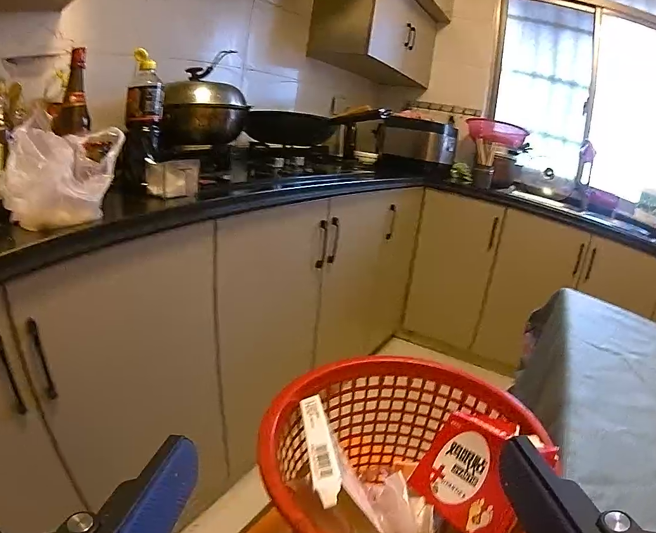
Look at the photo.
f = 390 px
- How far back from the lens is pixel (511, 426)? Tell me briefly.
- The z-distance from the camera to pixel (511, 426) is 25.6 cm.
- Give me the range from the camera to pixel (125, 525). Tell me briefly.
- The camera sees pixel (125, 525) at a depth of 6.1 cm.
- By how much does the camera's distance to pixel (317, 159) exceed its distance to pixel (330, 231)? Tell me briefly.
- Pixel (317, 159) is more remote from the camera than pixel (330, 231) by 41.1 cm.
- What depth would a depth sensor at the camera report for pixel (243, 378)? Tell me briefly.
- The z-distance from the camera to pixel (243, 378) is 86.9 cm.
- What depth would a depth sensor at the camera report for pixel (644, 241)? Tell me briefly.
- Pixel (644, 241) lies at roughly 116.1 cm from the camera.
